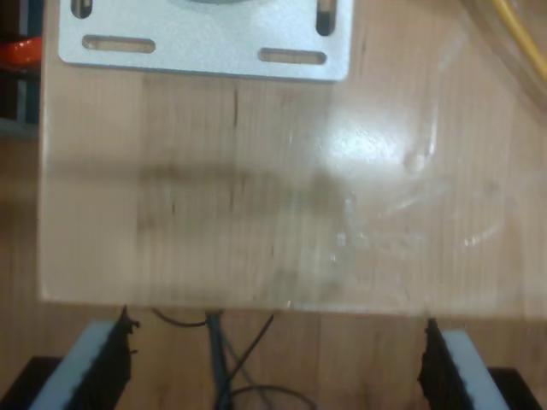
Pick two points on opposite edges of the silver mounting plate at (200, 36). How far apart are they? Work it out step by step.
Actual span ≈ 13.2 cm
Edges: (59, 40), (350, 40)
Span in the image = 350 - 59 = 291 px
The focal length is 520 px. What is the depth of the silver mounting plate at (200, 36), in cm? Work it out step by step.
Depth = focal length · actual span / span in the image = 520 · 13.2 / 291 = 23.6 cm
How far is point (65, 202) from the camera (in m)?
0.25
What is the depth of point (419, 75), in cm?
25.3
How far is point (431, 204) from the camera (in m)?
0.26
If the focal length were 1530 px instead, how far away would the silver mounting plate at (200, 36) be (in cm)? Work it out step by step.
Depth = focal length · actual span / span in the image = 1530 · 13.2 / 291 = 69.4 cm
